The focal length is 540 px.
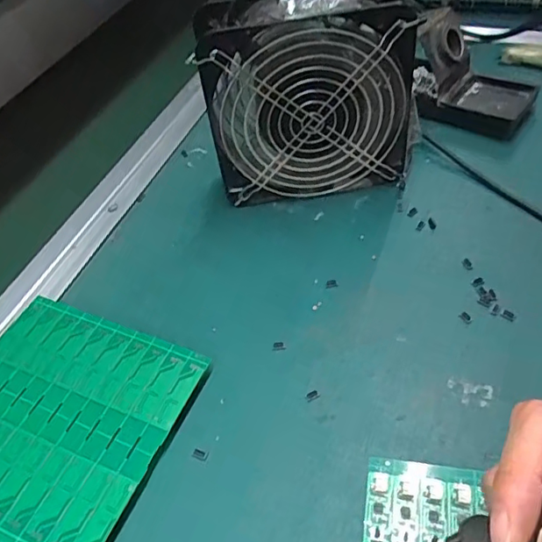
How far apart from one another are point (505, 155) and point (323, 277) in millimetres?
205

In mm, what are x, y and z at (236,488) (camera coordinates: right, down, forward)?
(-19, 120, 304)

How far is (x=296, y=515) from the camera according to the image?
29.3 cm

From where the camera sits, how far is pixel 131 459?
308 mm

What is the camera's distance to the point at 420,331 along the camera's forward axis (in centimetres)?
35.8

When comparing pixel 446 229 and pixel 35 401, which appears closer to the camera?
pixel 35 401

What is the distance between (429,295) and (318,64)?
0.177 meters

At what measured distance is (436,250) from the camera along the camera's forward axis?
0.404m

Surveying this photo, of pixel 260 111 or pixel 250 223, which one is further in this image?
pixel 250 223

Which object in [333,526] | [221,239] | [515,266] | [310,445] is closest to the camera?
[333,526]

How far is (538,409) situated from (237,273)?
250 millimetres

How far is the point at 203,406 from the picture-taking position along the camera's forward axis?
0.339 metres

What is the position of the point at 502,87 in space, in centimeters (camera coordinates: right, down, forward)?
(22.0, -17.5, 50.6)

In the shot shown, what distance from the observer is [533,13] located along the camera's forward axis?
61.2cm

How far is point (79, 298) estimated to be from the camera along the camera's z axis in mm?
415

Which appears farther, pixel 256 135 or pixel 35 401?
pixel 256 135

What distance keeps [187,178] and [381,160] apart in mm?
175

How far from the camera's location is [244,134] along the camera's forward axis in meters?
0.402

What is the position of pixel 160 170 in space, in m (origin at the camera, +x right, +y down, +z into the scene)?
(-0.103, -0.093, 0.504)

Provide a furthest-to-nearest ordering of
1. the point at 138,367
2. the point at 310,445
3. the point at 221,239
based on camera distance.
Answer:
1. the point at 221,239
2. the point at 138,367
3. the point at 310,445

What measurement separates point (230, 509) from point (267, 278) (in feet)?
0.532

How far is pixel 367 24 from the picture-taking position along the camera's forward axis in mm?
353

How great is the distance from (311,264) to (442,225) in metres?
0.108
